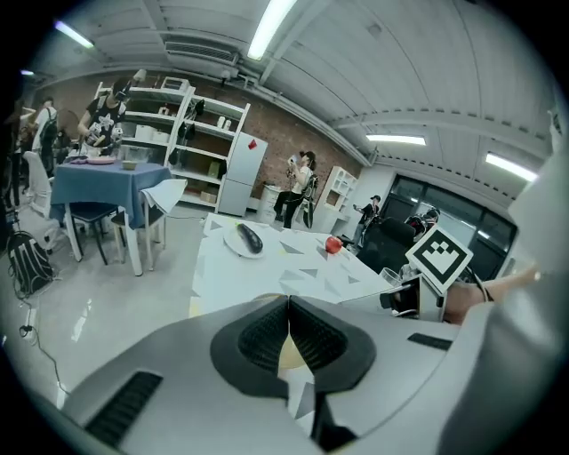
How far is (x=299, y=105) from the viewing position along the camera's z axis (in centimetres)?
249.9

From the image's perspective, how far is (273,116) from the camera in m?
2.40

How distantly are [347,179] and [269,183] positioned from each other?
2.20 m

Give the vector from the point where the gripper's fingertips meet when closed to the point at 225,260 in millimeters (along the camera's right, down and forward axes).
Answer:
(-160, 22, 199)

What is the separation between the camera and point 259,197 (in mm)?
3123

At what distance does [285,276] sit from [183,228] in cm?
182.3

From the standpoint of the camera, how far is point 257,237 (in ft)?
1.29

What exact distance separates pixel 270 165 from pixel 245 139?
3.254 ft

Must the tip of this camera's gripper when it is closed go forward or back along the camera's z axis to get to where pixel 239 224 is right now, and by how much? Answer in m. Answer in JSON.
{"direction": "forward", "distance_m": 0.332}

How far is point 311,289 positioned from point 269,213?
259.9 centimetres

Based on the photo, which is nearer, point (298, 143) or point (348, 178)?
point (298, 143)

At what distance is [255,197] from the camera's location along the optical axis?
3.09 metres

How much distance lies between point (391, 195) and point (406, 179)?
0.64 metres

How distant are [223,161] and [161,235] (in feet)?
4.80

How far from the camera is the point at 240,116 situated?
193.3 centimetres

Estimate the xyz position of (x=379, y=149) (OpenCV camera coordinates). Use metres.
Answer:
(2.543, -2.237, 2.974)

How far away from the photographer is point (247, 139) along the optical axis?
1.98 meters

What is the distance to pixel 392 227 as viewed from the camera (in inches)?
43.05

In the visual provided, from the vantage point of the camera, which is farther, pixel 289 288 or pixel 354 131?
pixel 354 131

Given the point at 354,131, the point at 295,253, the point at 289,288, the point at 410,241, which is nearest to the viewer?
the point at 289,288

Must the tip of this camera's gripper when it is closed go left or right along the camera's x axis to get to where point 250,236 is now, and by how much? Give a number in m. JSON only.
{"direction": "left", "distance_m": 0.117}

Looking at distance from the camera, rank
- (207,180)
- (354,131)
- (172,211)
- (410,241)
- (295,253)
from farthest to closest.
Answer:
(354,131), (207,180), (172,211), (410,241), (295,253)

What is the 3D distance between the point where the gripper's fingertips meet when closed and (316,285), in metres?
0.28

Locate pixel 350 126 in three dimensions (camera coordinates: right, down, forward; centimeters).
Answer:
(138.0, -226.2, 234.3)

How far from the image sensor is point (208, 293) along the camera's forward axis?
21.3cm

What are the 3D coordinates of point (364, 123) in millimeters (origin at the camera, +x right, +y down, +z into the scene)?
(1504, -2089, 2018)

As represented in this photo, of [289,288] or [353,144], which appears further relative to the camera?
[353,144]
